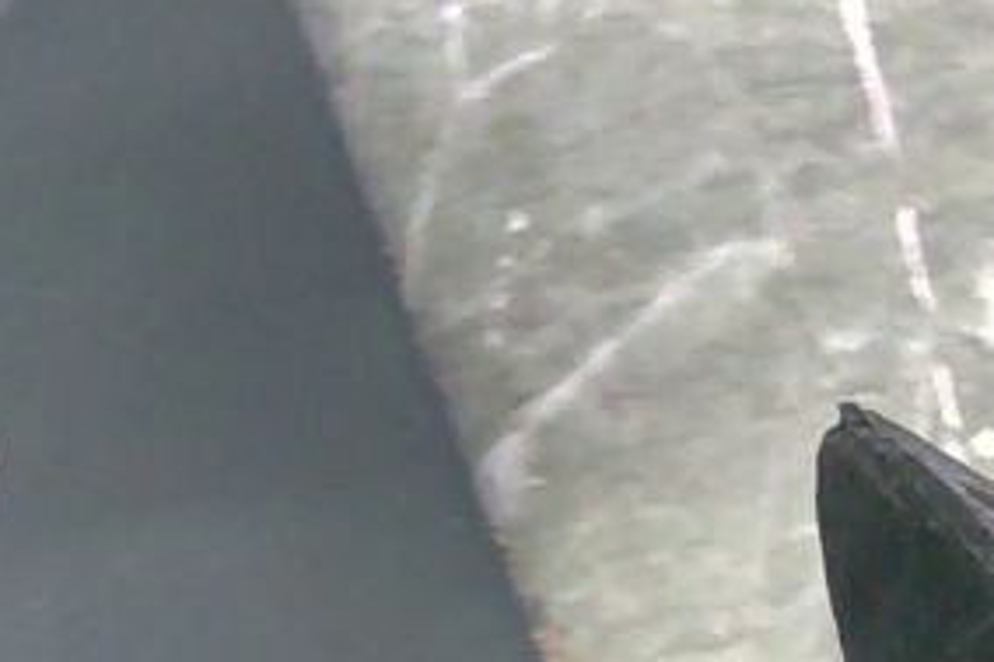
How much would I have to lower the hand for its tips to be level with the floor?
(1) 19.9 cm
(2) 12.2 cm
1

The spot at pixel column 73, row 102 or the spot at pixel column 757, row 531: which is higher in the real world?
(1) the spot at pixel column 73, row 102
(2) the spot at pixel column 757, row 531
1

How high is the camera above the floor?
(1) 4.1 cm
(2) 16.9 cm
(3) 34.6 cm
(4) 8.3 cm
3

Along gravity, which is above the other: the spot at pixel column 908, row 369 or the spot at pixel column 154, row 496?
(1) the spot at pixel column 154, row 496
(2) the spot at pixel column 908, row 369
1

